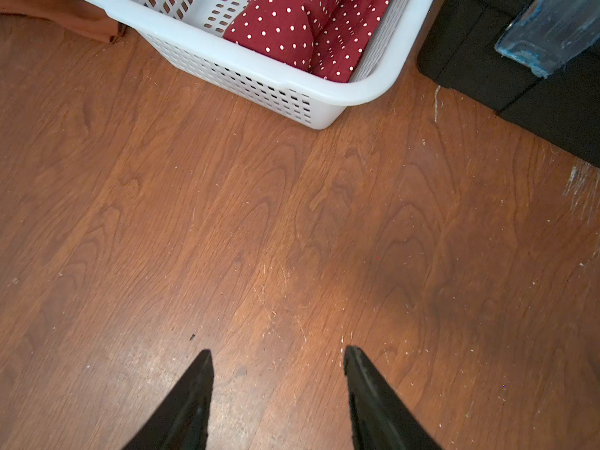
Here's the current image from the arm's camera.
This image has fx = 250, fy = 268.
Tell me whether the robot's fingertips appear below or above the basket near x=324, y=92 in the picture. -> Below
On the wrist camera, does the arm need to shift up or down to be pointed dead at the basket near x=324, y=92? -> Up
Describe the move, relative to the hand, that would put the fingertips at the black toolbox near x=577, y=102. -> Right 231 mm; up 79 mm; forward 161 mm
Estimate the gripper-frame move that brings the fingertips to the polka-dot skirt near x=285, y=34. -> Left 5 mm; up 128 mm; forward 206 mm
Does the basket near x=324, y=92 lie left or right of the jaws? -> Right
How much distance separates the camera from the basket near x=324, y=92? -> 159 mm
